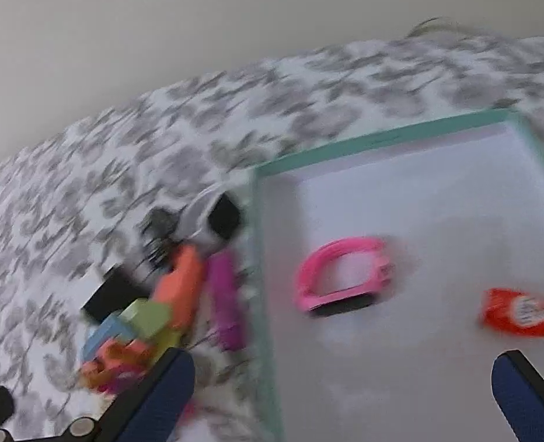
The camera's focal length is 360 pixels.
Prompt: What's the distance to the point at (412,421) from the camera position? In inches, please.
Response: Around 6.9 inches.

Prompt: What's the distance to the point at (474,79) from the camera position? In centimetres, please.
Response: Approximately 31.6 centimetres.

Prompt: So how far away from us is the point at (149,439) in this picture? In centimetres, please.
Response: It's about 7.6 centimetres away.

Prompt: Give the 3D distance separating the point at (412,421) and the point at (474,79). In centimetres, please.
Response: Roughly 33.4 centimetres in a straight line.

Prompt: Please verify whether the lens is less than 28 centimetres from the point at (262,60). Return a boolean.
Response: false

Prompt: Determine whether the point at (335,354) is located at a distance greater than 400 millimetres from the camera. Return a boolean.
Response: false

